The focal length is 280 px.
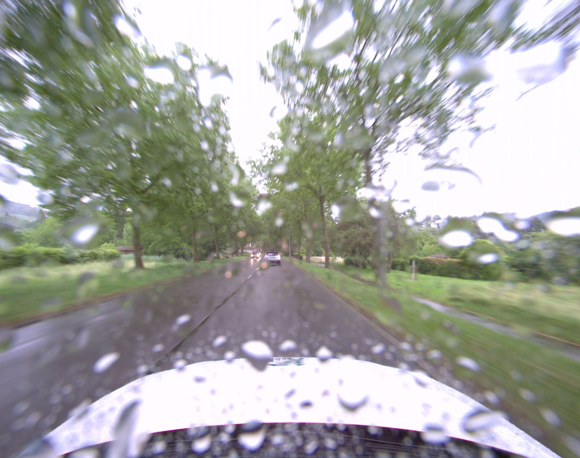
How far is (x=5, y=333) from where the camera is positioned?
17.4 feet

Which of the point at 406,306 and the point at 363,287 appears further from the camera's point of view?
the point at 363,287

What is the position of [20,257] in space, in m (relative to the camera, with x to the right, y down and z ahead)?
(-23.73, 2.44, 23.75)

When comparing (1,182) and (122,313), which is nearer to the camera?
(122,313)

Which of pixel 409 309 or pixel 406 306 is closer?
pixel 409 309

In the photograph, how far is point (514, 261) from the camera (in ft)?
100

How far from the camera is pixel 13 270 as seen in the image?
20922 mm

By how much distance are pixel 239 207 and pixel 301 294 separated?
28837mm

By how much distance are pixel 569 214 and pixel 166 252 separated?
58.2 metres

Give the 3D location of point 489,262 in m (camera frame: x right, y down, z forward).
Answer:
(19.47, 3.30, 28.67)

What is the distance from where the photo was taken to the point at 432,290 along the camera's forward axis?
20952 millimetres

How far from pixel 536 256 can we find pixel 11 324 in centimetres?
3748

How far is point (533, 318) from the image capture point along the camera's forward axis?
11.6 m

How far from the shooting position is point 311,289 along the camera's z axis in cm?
1131

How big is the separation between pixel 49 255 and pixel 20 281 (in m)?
10.7

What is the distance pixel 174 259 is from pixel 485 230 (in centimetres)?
7024

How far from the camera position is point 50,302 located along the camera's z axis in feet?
24.0

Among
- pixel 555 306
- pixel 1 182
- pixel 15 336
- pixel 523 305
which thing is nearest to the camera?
pixel 15 336

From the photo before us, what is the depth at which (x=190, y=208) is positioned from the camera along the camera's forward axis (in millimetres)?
23721

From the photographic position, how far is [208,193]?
2032 cm

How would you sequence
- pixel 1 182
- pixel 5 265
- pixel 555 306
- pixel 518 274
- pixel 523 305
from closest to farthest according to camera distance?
1. pixel 1 182
2. pixel 555 306
3. pixel 523 305
4. pixel 5 265
5. pixel 518 274

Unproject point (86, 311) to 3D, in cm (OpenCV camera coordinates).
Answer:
(-613, 246, 812)

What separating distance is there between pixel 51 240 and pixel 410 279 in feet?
280
